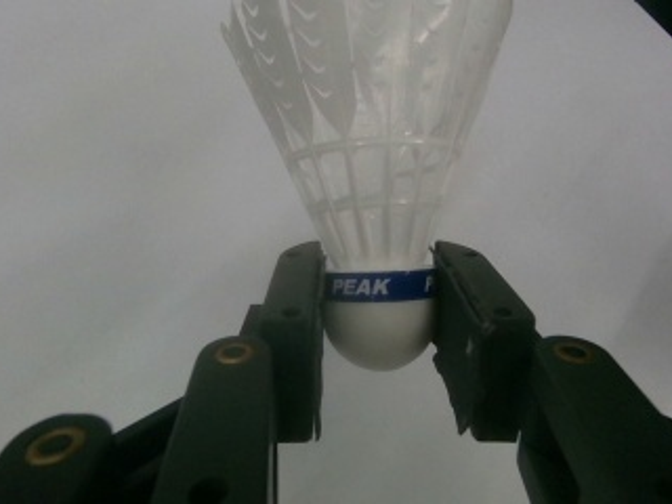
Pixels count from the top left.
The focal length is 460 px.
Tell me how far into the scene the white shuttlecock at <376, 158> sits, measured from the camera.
3 inches.

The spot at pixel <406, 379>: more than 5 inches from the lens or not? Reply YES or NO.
YES.

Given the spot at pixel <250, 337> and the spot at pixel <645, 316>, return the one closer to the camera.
The spot at pixel <250, 337>.

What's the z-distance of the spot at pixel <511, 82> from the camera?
11 inches.

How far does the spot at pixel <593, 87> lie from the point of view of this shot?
12 inches.

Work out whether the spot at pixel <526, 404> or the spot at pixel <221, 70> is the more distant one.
The spot at pixel <221, 70>.

